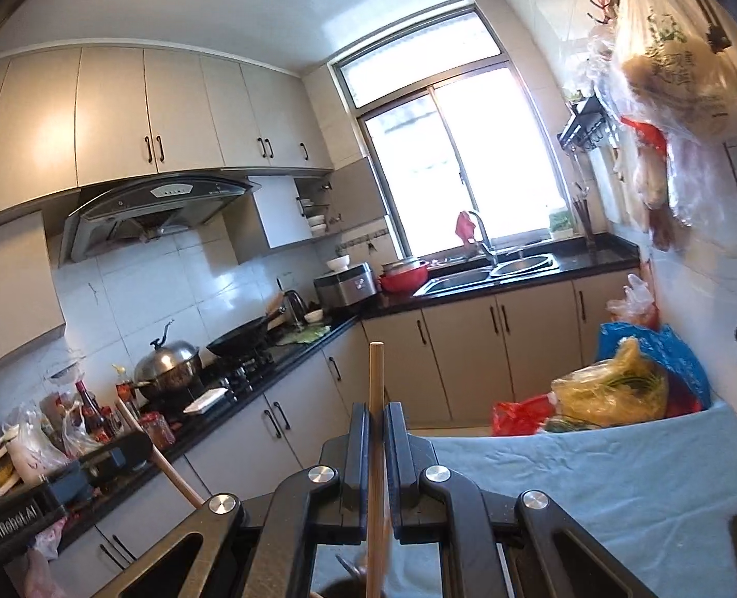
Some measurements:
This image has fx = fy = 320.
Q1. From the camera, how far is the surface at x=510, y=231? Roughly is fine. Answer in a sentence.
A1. The surface at x=510, y=231 has a depth from the camera of 1.80 metres.

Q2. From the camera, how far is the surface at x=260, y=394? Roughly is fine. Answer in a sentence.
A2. The surface at x=260, y=394 has a depth from the camera of 1.06 metres.

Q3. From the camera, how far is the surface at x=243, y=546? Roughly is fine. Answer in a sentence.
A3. The surface at x=243, y=546 has a depth from the camera of 0.06 metres.

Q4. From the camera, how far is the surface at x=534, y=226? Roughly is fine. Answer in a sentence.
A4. The surface at x=534, y=226 has a depth from the camera of 1.72 metres.

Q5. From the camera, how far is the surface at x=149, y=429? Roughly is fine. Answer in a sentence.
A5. The surface at x=149, y=429 has a depth from the camera of 0.70 metres.

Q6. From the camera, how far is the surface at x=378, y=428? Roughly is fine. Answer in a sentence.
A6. The surface at x=378, y=428 has a depth from the camera of 0.11 metres.

